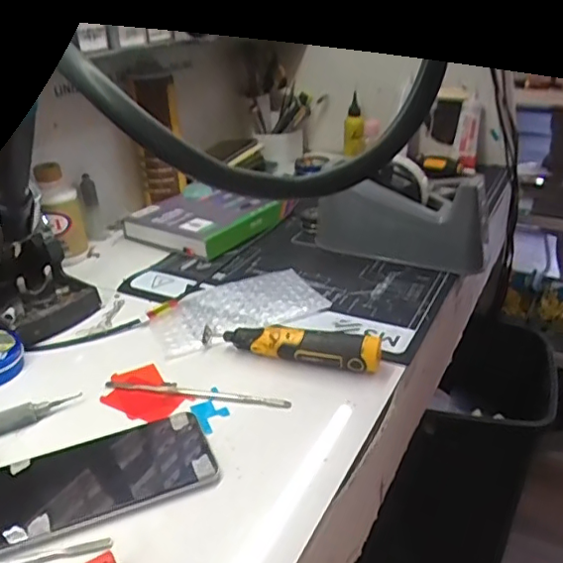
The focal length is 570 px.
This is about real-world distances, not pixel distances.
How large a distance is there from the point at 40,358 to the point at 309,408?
0.265m

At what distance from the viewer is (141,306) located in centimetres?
61.8

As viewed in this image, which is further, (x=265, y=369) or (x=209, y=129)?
(x=209, y=129)

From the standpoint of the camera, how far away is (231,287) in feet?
2.078

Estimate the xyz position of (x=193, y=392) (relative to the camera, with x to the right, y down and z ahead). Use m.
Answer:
(-0.075, 0.094, 0.486)

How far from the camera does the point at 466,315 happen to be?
0.753 meters

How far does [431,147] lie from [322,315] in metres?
0.693

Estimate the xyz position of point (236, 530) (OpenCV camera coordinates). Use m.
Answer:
(-0.028, 0.157, 0.360)

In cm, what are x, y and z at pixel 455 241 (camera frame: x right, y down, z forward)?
(21.3, -4.9, 69.9)

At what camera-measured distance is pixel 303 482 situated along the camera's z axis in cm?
39.4

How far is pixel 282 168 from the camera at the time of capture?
3.677 feet

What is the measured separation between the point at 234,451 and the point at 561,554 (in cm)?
108.5

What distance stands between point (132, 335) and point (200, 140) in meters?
0.807

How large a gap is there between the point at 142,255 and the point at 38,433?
1.179 ft

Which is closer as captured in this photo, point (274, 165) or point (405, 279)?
point (405, 279)

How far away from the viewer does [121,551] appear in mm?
352

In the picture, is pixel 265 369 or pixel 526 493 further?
pixel 526 493

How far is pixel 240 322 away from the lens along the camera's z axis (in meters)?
0.574

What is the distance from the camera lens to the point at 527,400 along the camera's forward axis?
1.253 metres

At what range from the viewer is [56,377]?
0.509m

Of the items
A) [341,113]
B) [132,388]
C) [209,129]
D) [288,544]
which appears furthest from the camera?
[209,129]

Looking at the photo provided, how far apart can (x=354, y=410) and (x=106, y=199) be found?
55.7 cm

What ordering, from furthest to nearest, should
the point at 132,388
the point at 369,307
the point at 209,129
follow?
the point at 209,129 > the point at 369,307 > the point at 132,388
